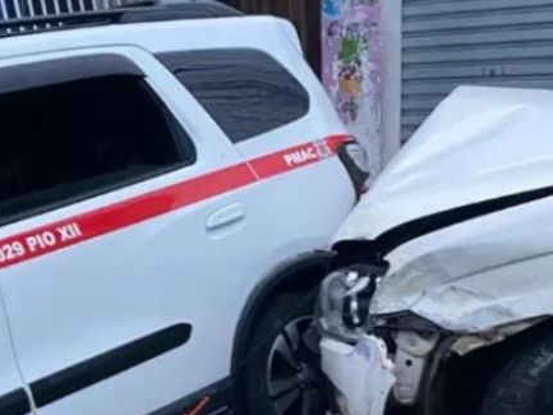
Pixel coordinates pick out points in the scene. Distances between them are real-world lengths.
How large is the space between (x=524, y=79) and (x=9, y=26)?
17.3 feet

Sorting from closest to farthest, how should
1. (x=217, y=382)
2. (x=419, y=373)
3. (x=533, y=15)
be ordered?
1. (x=419, y=373)
2. (x=217, y=382)
3. (x=533, y=15)

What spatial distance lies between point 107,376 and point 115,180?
2.45 ft

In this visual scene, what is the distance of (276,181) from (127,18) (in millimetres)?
937

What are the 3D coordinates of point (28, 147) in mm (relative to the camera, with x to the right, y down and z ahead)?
(-933, -225, 3549)

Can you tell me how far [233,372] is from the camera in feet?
12.6

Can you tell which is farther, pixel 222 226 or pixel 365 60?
pixel 365 60

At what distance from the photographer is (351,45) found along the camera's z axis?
9005mm

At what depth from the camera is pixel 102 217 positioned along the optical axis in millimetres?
3438

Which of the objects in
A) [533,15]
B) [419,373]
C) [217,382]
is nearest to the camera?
[419,373]

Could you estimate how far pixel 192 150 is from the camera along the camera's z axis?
382cm

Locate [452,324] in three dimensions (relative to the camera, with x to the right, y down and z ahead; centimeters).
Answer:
(58, 39, 298)

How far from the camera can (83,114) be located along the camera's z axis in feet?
12.1

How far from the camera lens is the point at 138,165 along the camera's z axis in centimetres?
373

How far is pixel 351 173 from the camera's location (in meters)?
4.35

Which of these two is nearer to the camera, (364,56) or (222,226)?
(222,226)

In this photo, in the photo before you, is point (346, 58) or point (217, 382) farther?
point (346, 58)

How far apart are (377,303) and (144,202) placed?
101 cm

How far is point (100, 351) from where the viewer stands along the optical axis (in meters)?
3.38

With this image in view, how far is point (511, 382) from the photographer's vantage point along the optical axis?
3.02m

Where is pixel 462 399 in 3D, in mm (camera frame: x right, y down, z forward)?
(686, 705, 3313)

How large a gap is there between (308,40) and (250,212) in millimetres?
6232

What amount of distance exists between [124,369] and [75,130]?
0.95 meters
